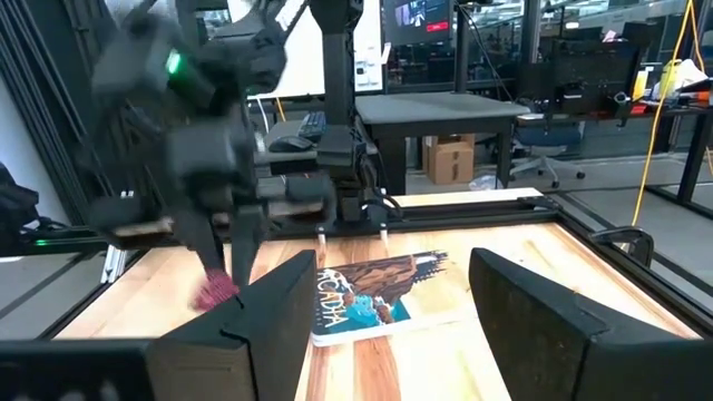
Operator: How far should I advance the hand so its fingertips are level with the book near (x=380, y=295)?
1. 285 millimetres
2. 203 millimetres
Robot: 1
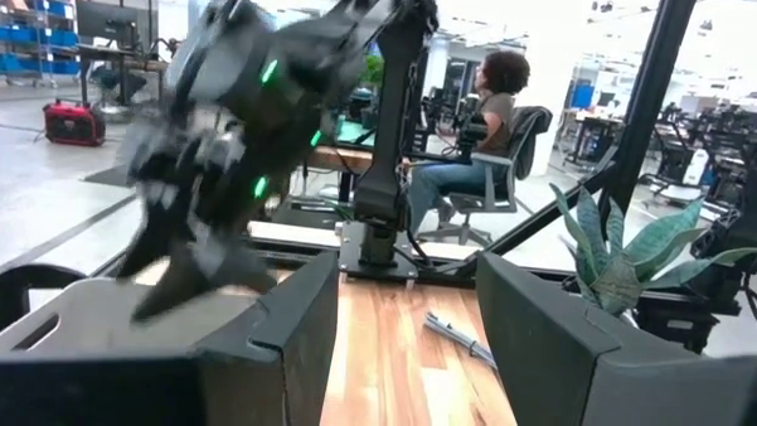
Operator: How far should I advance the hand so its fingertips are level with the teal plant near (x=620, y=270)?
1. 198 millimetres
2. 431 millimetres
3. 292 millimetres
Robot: 3
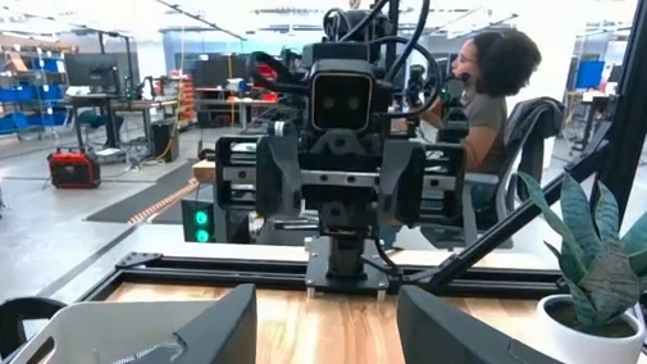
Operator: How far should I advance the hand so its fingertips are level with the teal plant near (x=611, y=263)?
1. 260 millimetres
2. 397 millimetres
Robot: 1
